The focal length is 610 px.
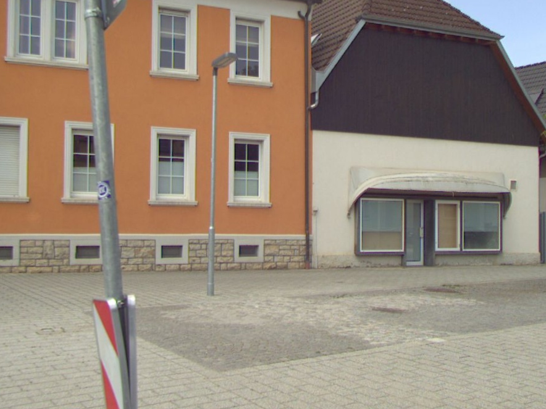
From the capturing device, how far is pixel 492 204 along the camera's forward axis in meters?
20.6

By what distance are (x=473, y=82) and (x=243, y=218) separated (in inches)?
360

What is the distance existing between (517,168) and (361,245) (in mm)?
6728

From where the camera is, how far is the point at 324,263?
18034 millimetres

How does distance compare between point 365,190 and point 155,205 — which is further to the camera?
point 365,190

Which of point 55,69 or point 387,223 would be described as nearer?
point 55,69

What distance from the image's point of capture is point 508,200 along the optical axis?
2080cm

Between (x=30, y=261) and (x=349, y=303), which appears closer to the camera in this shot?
(x=349, y=303)

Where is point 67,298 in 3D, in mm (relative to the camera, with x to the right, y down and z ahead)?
(-3452, 1510, 10146)

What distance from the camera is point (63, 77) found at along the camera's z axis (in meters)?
15.4

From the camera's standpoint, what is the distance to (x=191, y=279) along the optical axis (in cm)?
1359

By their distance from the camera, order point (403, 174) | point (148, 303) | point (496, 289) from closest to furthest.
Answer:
1. point (148, 303)
2. point (496, 289)
3. point (403, 174)

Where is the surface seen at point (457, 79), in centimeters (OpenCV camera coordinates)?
(596, -391, 2012)

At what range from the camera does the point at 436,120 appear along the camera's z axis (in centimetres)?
1978

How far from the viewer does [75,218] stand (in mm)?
15392

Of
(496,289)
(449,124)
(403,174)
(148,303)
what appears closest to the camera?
(148,303)

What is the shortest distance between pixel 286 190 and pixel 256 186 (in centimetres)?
85

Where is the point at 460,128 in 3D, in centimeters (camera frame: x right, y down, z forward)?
(608, -239, 2014)

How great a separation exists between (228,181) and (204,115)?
1893 millimetres

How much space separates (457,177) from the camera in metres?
19.1

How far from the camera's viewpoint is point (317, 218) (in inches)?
713

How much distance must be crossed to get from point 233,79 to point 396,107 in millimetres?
5357

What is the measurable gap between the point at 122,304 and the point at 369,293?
14.8 feet
